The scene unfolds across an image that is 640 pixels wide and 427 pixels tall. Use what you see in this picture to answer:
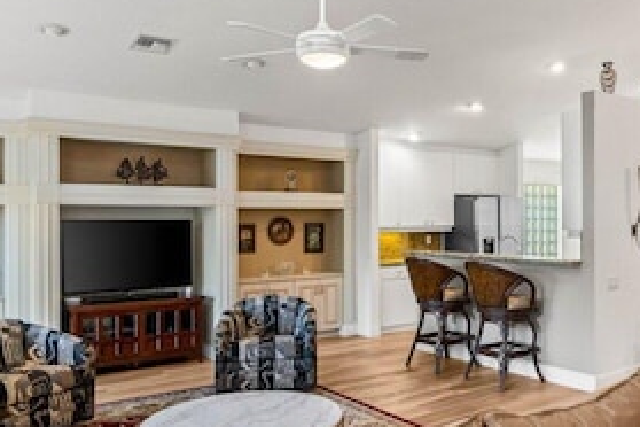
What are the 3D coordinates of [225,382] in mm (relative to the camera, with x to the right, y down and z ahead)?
(-700, 1347, 5362)

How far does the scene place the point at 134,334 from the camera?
6536 millimetres

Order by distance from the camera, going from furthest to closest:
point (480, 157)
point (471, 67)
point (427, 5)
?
point (480, 157) → point (471, 67) → point (427, 5)

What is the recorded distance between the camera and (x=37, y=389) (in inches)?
175

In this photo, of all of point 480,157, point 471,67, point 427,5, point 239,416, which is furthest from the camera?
point 480,157

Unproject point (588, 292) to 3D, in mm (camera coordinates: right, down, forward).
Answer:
(2203, 647, 5028)

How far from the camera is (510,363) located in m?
5.75

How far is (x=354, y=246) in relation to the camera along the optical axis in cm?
813

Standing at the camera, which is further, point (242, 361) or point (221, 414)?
point (242, 361)

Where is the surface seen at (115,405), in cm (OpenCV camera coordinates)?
(-150, 147, 529)

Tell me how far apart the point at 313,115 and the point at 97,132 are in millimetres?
2172

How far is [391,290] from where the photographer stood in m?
8.18

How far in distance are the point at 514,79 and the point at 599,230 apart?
2125 millimetres

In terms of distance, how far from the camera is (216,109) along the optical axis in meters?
6.97

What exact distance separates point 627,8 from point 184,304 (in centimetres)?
491

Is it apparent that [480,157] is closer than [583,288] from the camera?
No

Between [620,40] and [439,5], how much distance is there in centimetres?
192

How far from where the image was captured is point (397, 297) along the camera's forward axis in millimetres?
8219

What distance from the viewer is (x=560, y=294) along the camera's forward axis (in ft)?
17.4

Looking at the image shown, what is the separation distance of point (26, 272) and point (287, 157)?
3054 mm

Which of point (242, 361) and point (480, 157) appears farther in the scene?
point (480, 157)

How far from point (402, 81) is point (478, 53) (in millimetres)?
887

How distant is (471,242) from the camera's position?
8.66 metres
